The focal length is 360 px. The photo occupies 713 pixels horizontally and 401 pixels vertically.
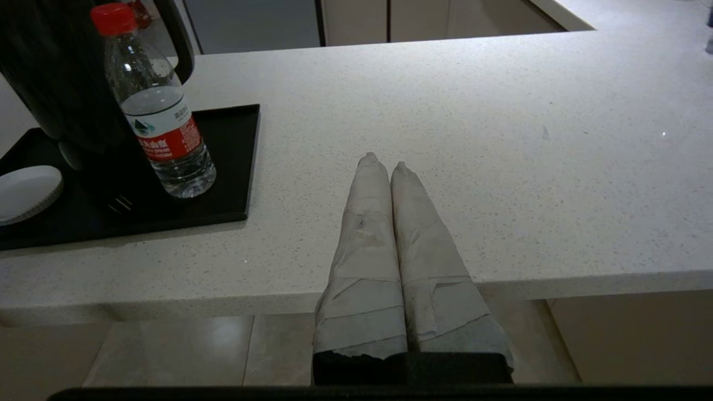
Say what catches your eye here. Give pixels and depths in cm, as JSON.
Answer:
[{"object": "tray", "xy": [234, 167], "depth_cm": 48.2}]

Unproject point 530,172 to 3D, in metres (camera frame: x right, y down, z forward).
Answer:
(0.217, -0.039, 0.455)

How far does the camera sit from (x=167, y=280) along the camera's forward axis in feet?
1.192

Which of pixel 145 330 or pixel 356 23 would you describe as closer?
pixel 145 330

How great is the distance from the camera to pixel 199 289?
1.162ft

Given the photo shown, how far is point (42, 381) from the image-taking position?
1.002 metres

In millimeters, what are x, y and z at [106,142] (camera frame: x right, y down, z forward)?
(-295, -71, 416)

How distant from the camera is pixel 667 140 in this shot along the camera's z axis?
1.609ft

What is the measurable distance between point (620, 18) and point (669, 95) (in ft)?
1.188

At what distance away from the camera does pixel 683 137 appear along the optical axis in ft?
1.624

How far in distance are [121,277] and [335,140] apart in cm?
31.1

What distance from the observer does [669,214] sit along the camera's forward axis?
1.300 feet

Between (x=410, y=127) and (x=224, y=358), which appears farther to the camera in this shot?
(x=224, y=358)

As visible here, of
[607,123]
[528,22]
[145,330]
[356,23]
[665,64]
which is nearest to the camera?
[607,123]

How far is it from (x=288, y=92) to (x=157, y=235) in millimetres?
340

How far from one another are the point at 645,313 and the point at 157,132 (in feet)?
3.100

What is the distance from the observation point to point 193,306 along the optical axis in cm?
35.3

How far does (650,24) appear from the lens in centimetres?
78.3
